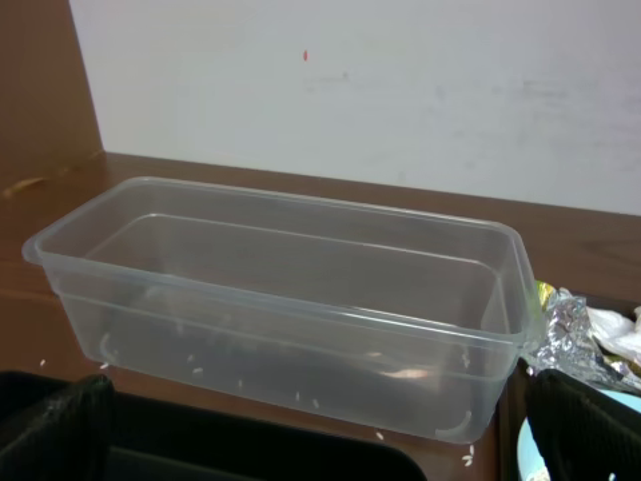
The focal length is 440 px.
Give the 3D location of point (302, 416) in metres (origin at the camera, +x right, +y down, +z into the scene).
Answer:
(-0.012, 0.116, 0.286)

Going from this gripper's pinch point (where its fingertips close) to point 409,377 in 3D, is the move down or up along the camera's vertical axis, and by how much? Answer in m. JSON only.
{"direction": "down", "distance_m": 0.044}

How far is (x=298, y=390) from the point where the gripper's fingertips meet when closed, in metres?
0.194

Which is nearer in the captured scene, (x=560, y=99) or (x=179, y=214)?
(x=179, y=214)

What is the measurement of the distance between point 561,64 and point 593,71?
36 millimetres

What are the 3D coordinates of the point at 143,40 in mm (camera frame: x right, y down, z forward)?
(-250, -283, 612)

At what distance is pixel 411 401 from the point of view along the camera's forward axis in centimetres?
25.7

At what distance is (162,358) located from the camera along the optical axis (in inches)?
11.72

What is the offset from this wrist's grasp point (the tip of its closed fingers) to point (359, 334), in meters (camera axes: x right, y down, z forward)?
(0.022, 0.018, 0.142)

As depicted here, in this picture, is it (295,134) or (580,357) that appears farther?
(295,134)

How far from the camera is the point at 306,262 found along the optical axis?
37.5 cm

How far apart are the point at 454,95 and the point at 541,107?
0.104 meters

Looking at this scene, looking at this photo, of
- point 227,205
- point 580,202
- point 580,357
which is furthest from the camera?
point 580,202

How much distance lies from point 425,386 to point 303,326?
0.256ft

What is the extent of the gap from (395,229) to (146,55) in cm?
49.3

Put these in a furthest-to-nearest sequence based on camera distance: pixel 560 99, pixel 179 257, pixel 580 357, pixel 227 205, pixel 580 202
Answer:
pixel 580 202 → pixel 560 99 → pixel 179 257 → pixel 227 205 → pixel 580 357

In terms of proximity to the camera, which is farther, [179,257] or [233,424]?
[179,257]

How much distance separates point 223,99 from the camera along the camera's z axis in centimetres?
62.4

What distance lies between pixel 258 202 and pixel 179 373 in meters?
0.144

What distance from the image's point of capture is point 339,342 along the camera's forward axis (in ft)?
0.804

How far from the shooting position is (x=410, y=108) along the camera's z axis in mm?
564

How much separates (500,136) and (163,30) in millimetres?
476

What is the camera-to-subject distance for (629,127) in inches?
20.05

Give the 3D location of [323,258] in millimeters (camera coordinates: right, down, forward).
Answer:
(3, 15, 369)

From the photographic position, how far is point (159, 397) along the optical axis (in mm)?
294

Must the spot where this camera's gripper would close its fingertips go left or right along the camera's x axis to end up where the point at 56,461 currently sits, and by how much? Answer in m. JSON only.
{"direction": "left", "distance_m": 0.046}

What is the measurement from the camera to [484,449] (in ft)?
0.866
